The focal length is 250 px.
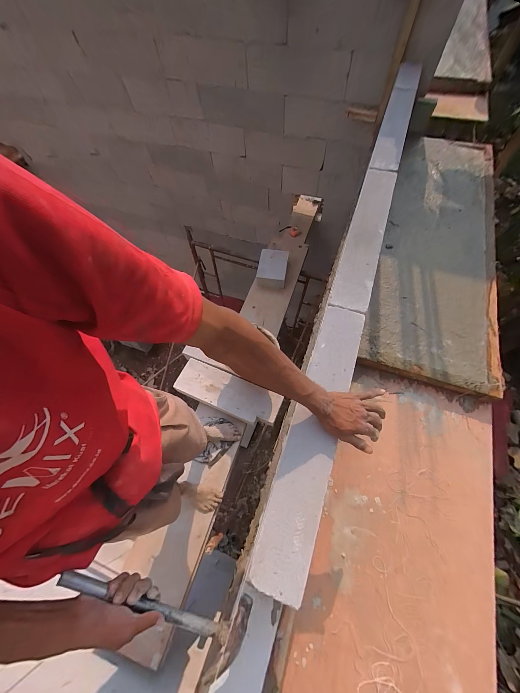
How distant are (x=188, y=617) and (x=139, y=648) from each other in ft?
3.290

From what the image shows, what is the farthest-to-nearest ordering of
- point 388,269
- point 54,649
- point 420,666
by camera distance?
point 388,269
point 420,666
point 54,649

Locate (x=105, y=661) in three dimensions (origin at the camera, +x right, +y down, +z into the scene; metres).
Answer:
(-0.632, 1.292, 1.035)

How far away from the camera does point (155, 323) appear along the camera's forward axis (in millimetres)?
264

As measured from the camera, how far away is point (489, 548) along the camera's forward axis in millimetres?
664

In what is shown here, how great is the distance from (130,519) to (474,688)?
860 millimetres

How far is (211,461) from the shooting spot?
4.376 ft

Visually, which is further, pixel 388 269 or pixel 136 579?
pixel 388 269

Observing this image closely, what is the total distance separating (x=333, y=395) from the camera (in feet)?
1.701

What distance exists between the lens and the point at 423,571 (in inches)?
25.70

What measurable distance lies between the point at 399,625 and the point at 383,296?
97.1 centimetres

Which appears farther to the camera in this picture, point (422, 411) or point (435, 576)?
point (422, 411)

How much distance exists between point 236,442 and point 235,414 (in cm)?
14.6

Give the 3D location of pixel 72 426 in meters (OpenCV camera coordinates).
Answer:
(-0.187, 0.080, 0.251)

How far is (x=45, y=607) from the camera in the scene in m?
0.357

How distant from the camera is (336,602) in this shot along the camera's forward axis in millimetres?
646

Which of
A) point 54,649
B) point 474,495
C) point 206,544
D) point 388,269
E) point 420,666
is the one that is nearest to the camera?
point 54,649

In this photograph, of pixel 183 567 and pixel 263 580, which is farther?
pixel 183 567

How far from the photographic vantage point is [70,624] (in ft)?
1.163

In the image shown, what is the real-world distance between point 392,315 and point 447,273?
33.6 centimetres

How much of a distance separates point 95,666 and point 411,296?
1.917 m

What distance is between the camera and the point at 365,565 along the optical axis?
0.673 metres

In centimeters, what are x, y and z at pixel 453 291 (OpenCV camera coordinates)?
(75.6, -21.3, 98.6)
